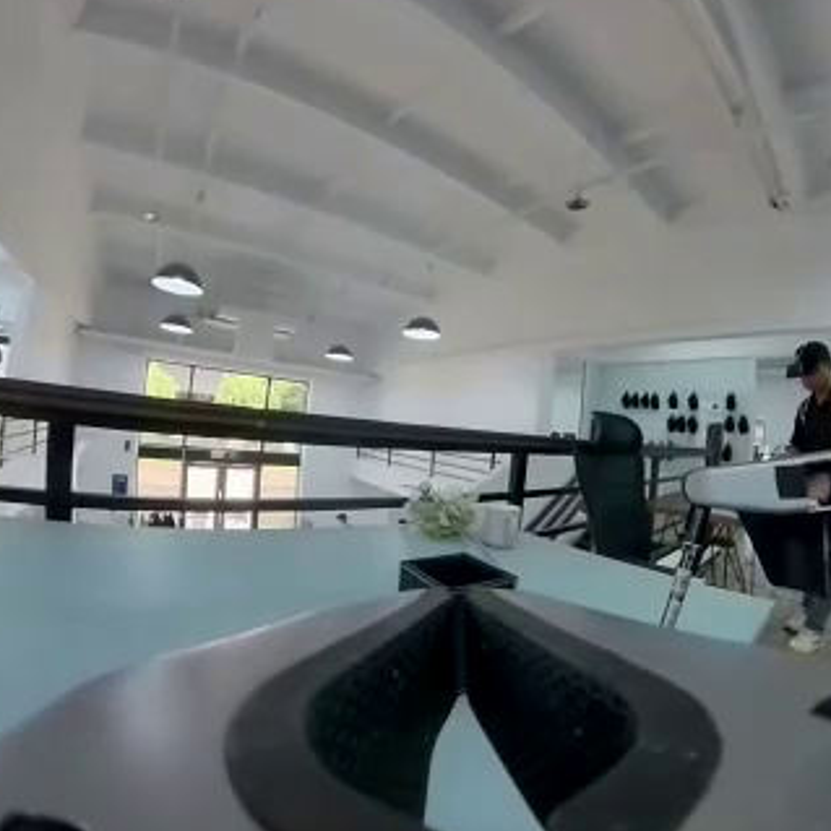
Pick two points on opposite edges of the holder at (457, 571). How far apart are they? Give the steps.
Physical span ≈ 12.0 cm
Edge pixels: (399, 571), (506, 571)
Span in the image = 506 − 399 = 107 px
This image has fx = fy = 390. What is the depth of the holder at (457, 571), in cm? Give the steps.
Distance = focal length × physical span / span in the image = 390 × 12.0 / 107 = 43.7 cm
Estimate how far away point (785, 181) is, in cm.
298.5
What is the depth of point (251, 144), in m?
3.703
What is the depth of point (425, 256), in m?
6.210
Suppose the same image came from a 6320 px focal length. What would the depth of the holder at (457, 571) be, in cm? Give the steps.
Distance = focal length × physical span / span in the image = 6320 × 12.0 / 107 = 708.8 cm
